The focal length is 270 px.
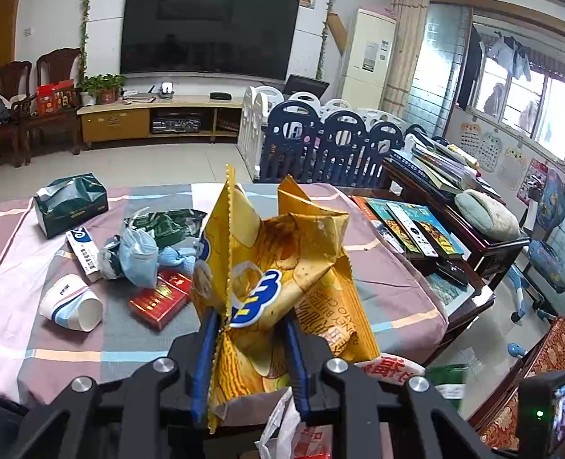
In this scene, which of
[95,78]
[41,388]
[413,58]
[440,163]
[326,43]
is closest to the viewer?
[41,388]

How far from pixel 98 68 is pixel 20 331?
271.0cm

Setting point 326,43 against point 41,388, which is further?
point 326,43

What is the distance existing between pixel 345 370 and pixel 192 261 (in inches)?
14.44

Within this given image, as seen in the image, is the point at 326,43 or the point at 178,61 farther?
the point at 326,43

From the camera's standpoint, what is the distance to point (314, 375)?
0.074 metres

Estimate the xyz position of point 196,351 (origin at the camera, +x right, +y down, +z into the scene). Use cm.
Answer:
(-2.8, 4.1, 8.1)

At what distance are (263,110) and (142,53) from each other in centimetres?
150.6

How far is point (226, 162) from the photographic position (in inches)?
82.59

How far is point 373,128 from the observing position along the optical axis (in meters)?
1.824

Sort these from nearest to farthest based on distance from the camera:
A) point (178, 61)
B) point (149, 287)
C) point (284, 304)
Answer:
point (284, 304) < point (149, 287) < point (178, 61)

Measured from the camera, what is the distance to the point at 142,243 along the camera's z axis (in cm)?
32.8

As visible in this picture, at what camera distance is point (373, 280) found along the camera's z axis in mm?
500

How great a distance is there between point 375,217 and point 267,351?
628mm

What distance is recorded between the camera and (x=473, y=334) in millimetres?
1051

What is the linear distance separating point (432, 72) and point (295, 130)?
2051 mm

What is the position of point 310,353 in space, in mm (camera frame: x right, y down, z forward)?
(10, 41, 84)

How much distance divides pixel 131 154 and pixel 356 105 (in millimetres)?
2248

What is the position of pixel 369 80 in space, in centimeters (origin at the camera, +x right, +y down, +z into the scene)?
(95.4, -155.9, 247.0)

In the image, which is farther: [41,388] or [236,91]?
[236,91]

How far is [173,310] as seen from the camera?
34.4cm

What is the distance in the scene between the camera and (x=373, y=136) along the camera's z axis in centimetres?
186.3

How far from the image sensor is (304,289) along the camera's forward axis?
10.7 centimetres
